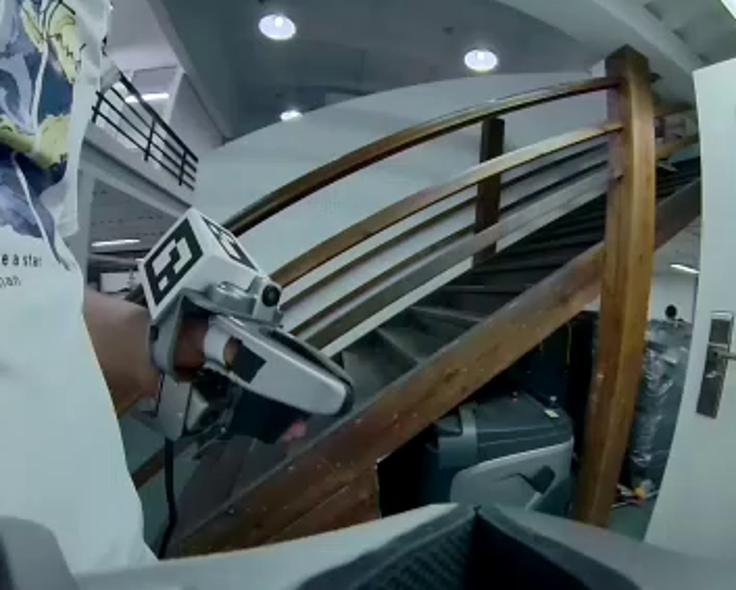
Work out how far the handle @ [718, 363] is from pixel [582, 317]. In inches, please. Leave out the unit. 37.8
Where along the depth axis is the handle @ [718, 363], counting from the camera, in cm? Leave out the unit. 51.5
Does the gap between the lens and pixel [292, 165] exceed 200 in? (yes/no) no
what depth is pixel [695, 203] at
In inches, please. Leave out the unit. 45.7
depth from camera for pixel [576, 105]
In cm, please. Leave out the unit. 245.7
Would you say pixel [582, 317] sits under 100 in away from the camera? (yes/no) yes
